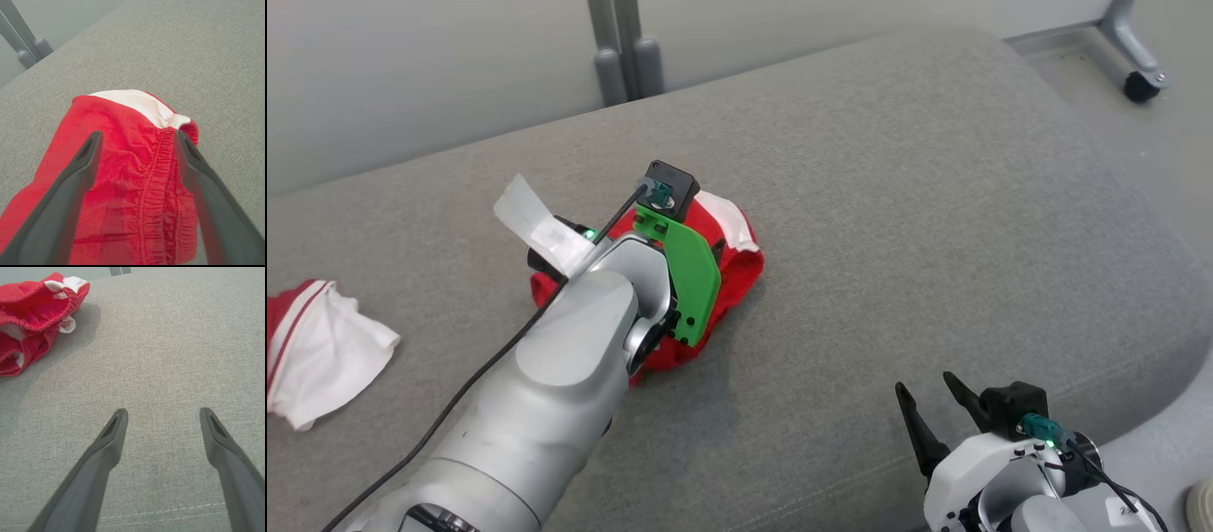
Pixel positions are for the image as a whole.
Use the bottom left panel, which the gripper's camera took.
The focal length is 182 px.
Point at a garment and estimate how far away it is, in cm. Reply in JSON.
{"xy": [2, 322], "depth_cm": 16.9}
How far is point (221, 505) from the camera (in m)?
0.141
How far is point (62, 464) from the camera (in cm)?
16.1
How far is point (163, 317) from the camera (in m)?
0.249
